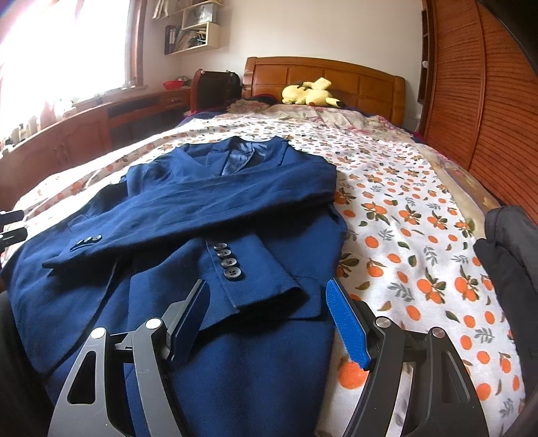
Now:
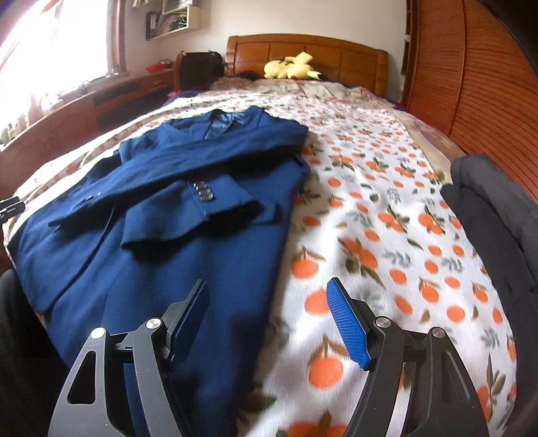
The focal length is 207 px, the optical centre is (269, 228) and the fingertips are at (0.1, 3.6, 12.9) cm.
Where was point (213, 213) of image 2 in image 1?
[243, 304]
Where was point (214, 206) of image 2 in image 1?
[244, 291]
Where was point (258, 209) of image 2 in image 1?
[300, 298]
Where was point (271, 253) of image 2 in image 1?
[318, 363]
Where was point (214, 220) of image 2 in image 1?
[245, 312]
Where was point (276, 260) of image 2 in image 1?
[324, 370]
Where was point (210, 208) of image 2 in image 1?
[239, 293]
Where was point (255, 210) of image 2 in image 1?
[296, 300]
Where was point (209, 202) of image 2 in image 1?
[236, 281]
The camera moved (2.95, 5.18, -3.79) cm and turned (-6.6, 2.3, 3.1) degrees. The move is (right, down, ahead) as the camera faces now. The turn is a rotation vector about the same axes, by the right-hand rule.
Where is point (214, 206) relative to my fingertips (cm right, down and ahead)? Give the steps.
Same point in image 1: (244, 291)
Lens distortion: small
Without the rotation = (244, 291) rotated by (6.6, -2.3, -3.1) degrees = (239, 267)
Disparity in y = 267 − 206 = 61 px
Pixels from centre = 267 − 228 = 39 px
Depth = (focal length × move down − pixels from centre × move ahead) ÷ disparity = (207 × 5.18 − 39 × (-3.79)) ÷ 61 = (1072.26 − (-147.81)) ÷ 61 = 1220.07 ÷ 61 = 20.0 cm
Right of the camera = (x − centre x) × depth ÷ focal length = (214 − 269) × 20.0 ÷ 207 = -5.3 cm
Down from the camera = (y − centre y) × depth ÷ focal length = (206 − 228) × 20.0 ÷ 207 = -2.1 cm
Offset = (right, down, depth) − fingertips = (-5.3, -2.1, 20.0) − (0.1, 3.6, 12.9) = (-5.4, -5.7, 7.1) cm
Would the fingertips close on that exact spot? no
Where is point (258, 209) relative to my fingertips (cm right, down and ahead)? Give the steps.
Same point in image 1: (300, 298)
Lens distortion: small
Without the rotation = (300, 298) rotated by (6.6, -2.3, -3.1) degrees = (294, 271)
Disparity in y = 271 − 209 = 62 px
Pixels from centre = 271 − 228 = 43 px
Depth = (focal length × move down − pixels from centre × move ahead) ÷ disparity = (207 × 5.18 − 43 × (-3.79)) ÷ 62 = (1072.26 − (-162.97)) ÷ 62 = 1235.23 ÷ 62 = 19.9 cm
Right of the camera = (x − centre x) × depth ÷ focal length = (258 − 269) × 19.9 ÷ 207 = -1.1 cm
Down from the camera = (y − centre y) × depth ÷ focal length = (209 − 228) × 19.9 ÷ 207 = -1.8 cm
Offset = (right, down, depth) − fingertips = (-1.1, -1.8, 19.9) − (0.1, 3.6, 12.9) = (-1.2, -5.4, 7.0) cm
Would the fingertips close on that exact spot? no
